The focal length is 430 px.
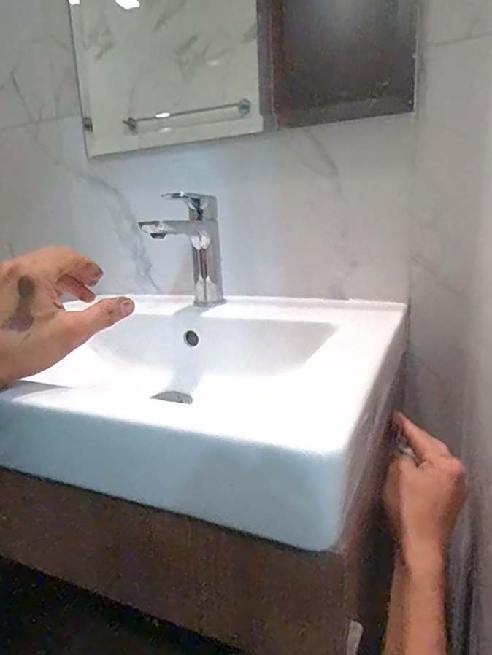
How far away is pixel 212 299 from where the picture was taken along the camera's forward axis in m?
0.636

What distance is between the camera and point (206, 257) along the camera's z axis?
0.617 m

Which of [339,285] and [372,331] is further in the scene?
[339,285]

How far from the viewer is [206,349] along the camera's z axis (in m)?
0.606

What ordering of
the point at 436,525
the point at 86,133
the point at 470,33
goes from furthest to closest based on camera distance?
the point at 86,133 > the point at 470,33 > the point at 436,525

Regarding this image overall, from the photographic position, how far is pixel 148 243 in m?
0.743

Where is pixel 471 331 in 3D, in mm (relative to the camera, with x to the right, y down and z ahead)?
(290, 5, 557)

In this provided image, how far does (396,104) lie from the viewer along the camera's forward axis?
1.806 ft

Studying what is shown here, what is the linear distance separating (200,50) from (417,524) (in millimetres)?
2075

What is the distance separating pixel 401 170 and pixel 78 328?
463 millimetres

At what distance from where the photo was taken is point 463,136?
53.6 cm

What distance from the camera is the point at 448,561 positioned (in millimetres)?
332

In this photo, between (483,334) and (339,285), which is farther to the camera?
(339,285)

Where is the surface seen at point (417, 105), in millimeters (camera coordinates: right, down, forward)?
(214, -277, 540)

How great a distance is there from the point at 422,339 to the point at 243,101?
5.060ft

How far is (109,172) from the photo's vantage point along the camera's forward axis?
749mm

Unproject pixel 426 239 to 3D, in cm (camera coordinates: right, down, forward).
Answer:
(24.4, -11.9, 58.4)

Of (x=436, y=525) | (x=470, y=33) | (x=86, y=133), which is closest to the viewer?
(x=436, y=525)

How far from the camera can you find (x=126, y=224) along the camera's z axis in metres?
0.755

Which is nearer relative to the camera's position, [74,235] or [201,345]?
[201,345]

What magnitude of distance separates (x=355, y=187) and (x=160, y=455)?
46.7 centimetres

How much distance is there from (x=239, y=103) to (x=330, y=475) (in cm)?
184.0

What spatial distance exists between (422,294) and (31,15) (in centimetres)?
81.1
